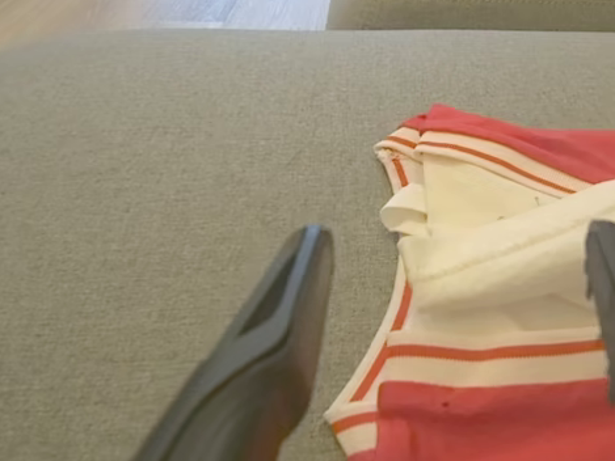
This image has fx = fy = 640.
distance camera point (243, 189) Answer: 29.2 centimetres from the camera.
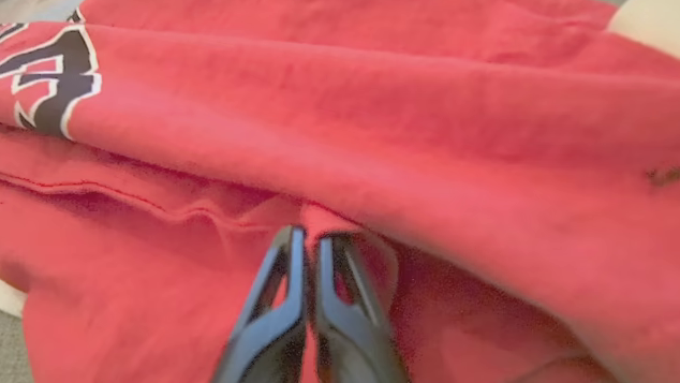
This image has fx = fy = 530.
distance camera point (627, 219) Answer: 9.6 centimetres from the camera.
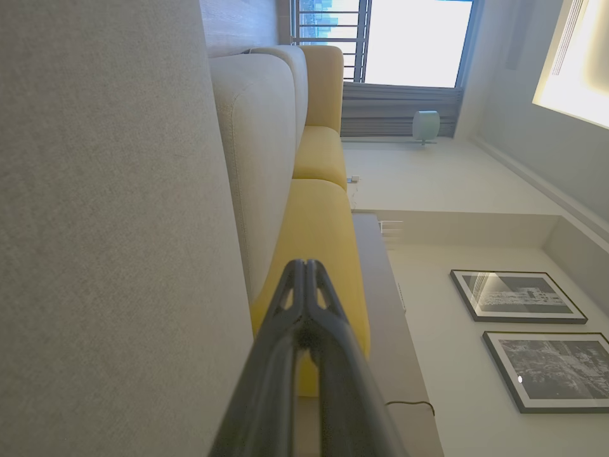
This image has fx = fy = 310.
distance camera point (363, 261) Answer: 163.9 centimetres from the camera.
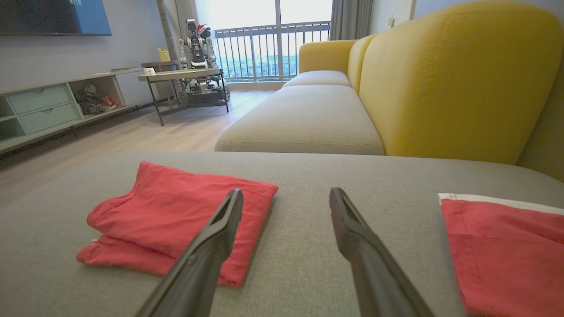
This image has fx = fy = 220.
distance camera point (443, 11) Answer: 48.4 centimetres from the camera.
